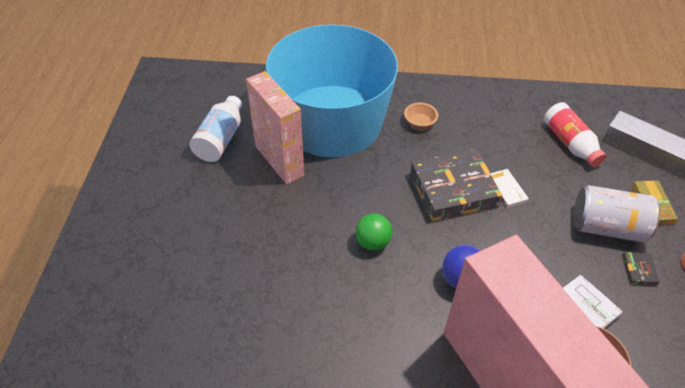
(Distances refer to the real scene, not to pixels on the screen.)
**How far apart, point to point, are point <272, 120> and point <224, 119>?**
Approx. 0.15 m

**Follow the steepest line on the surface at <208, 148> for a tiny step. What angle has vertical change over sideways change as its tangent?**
Approx. 90 deg

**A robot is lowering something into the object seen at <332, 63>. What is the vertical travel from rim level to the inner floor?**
Approx. 0.13 m

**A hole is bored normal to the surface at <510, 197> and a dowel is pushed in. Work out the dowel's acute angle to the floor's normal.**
Approx. 1 deg

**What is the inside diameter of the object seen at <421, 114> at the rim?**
Approx. 0.05 m

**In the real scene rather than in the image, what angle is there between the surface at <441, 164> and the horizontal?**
Approx. 0 deg

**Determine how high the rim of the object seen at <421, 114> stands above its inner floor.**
Approx. 0.02 m

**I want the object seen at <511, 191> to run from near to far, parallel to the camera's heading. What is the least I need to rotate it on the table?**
Approx. 21 deg

